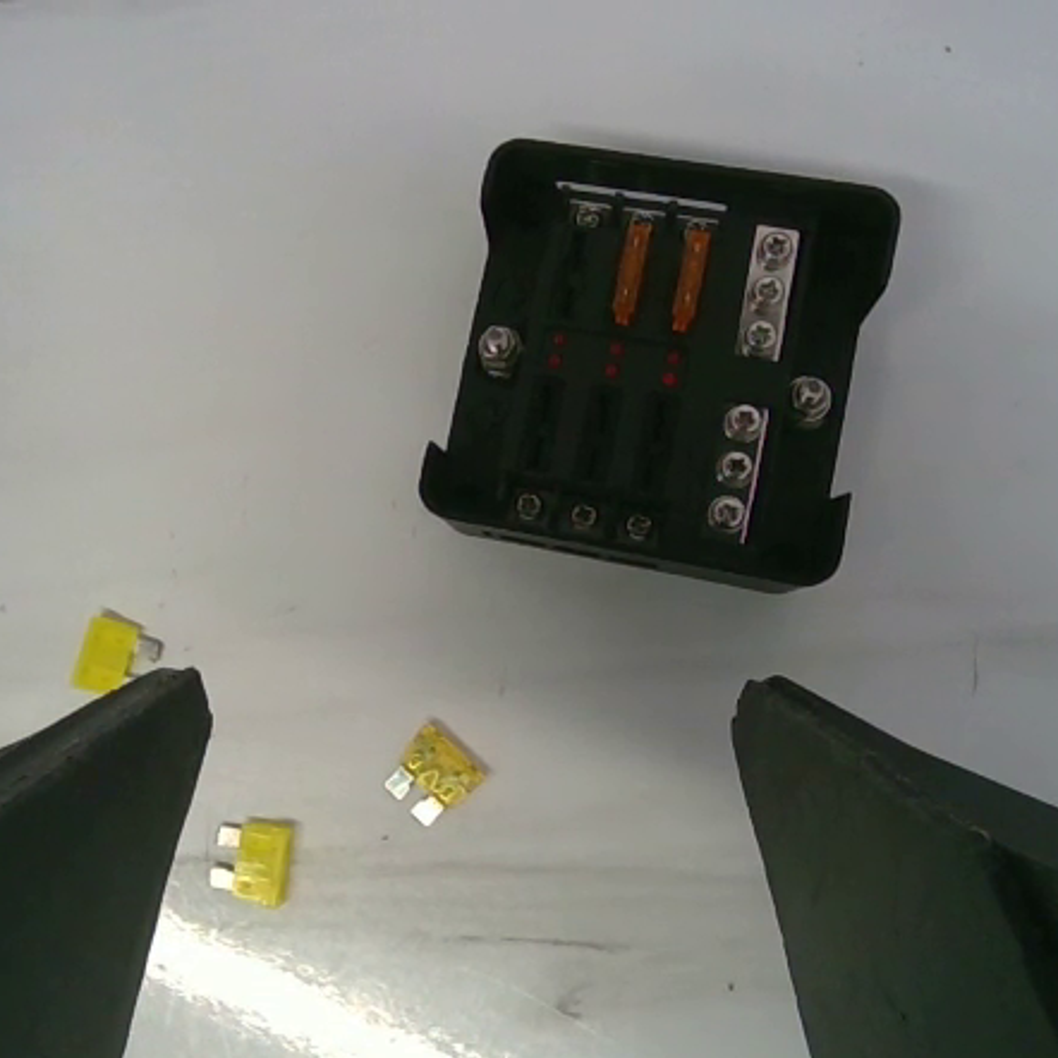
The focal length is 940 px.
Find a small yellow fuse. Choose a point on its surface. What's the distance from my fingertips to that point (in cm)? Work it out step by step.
Where the fingertips would meet: at (451, 694), depth ~ 14.9 cm
Small yellow fuse: at (259, 872), depth ~ 22.8 cm
Ahead = object depth - fingertip depth = 22.8 - 14.9 = 7.9 cm
Right of the fingertips ~ -5.0 cm
Down from the fingertips ~ 5.3 cm
Distance = sqrt(ahead**2 + right**2 + down**2) = sqrt(7.9**2 + (-5.0)**2 + 5.3**2) = 10.7 cm
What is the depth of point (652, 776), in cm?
22.1
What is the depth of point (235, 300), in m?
0.24
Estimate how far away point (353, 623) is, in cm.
23.3
